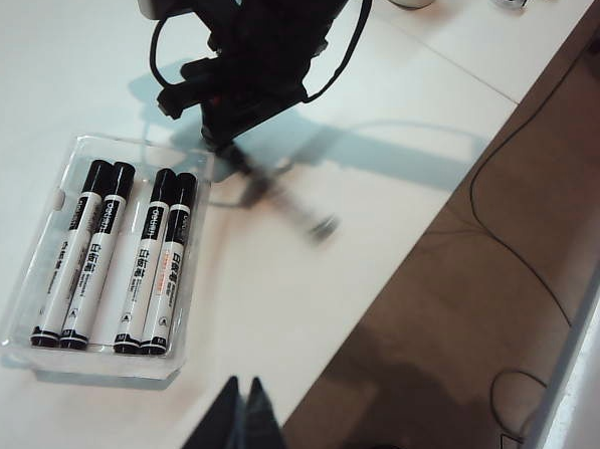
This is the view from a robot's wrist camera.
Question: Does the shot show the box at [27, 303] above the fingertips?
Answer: Yes.

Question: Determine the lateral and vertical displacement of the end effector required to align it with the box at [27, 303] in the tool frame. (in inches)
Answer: It's 6.0 inches left and 4.2 inches down in the gripper's frame.

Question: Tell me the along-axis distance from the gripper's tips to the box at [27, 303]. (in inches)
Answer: 6.1 inches ahead.

